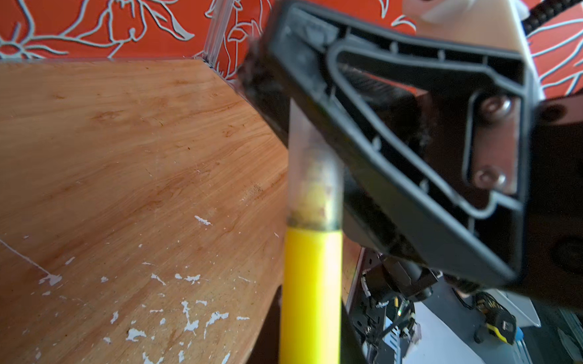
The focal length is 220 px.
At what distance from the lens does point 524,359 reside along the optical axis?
0.599 meters

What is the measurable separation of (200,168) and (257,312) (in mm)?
268

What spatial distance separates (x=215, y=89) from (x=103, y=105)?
0.284 meters

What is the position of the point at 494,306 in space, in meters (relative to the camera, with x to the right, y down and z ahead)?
(0.576, 0.328, 0.623)

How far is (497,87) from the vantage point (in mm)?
65

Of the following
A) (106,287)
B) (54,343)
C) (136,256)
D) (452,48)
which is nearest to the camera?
(452,48)

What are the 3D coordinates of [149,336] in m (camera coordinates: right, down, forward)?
(-0.165, 0.166, 0.276)

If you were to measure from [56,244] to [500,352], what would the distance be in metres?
0.926

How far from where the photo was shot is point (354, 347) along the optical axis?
0.209 ft

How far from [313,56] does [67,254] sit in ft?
1.227

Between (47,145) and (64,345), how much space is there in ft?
0.865

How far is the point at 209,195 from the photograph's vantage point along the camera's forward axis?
0.428 m

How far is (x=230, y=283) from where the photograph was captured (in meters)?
0.354

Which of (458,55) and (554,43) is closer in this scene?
(458,55)

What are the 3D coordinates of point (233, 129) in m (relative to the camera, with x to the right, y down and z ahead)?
(-0.150, -0.130, 0.581)

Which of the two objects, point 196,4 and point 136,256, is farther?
point 196,4

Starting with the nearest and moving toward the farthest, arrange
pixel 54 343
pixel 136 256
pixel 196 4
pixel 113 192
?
1. pixel 54 343
2. pixel 136 256
3. pixel 113 192
4. pixel 196 4

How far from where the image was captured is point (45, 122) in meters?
0.361

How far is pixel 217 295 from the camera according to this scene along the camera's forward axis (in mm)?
335

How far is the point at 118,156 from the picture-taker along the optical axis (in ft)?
1.268

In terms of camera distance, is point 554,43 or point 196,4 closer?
point 554,43

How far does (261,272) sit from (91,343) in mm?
209

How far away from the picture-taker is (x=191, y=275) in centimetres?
33.5
